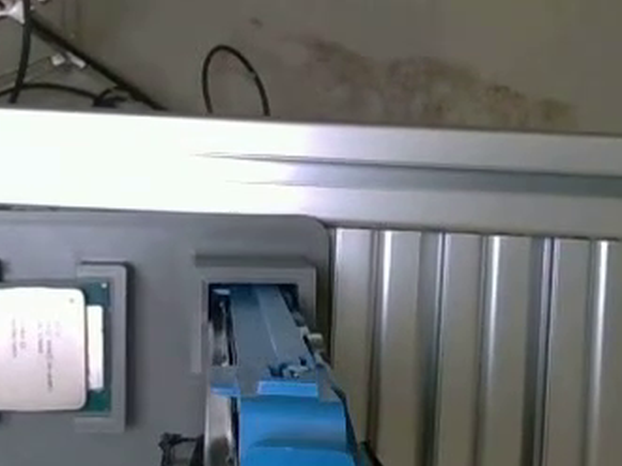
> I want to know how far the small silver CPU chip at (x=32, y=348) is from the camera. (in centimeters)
about 24.3cm
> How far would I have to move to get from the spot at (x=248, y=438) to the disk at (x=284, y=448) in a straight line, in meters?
about 0.005m
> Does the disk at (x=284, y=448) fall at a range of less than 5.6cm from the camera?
no
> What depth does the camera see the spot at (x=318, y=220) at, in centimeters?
about 27.5cm
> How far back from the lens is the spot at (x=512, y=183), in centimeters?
about 28.5cm
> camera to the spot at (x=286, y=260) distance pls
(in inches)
about 10.0in
